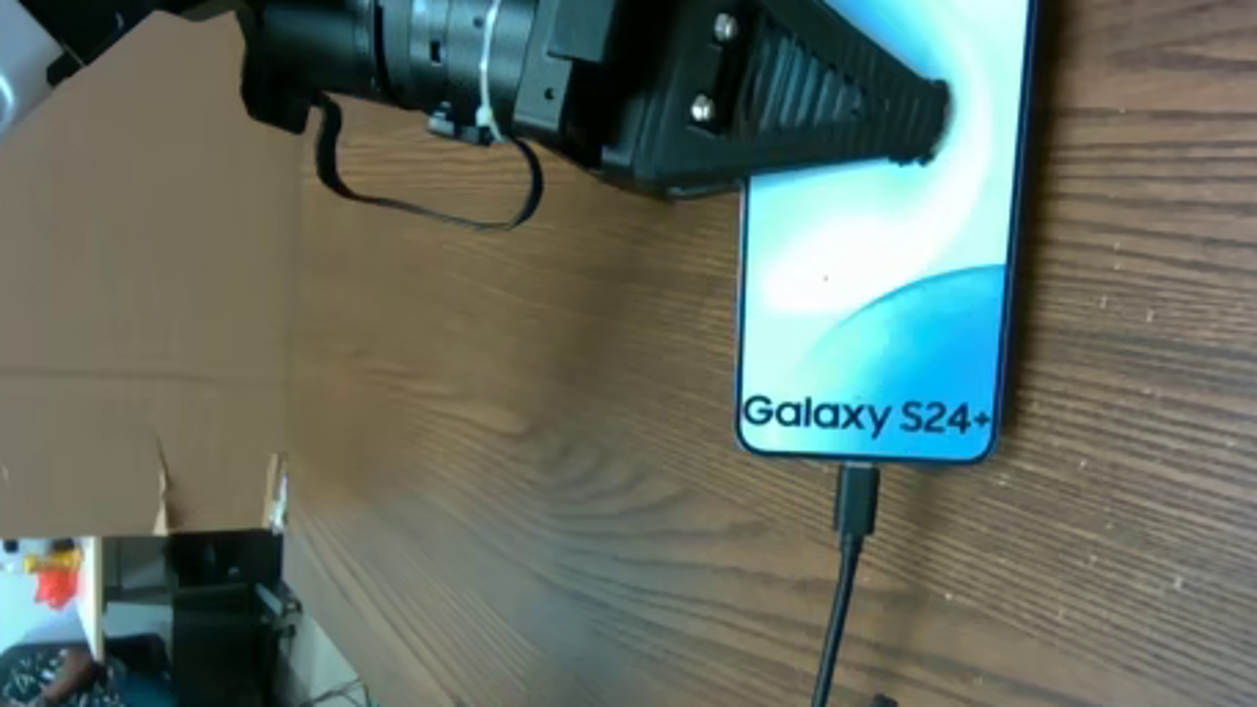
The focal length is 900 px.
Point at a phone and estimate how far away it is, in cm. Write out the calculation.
Location: (878, 240)
Edge pixels: (746, 199), (1018, 219)
Apparent size = √((1018 − 746)² + (219 − 199)²) = 273 px
True size ≈ 7.4 cm
Depth = focal length × true size / apparent size = 900 × 7.4 / 273 = 24.4 cm
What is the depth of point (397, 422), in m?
0.654
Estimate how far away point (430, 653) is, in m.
0.613
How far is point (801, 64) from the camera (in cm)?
23.1
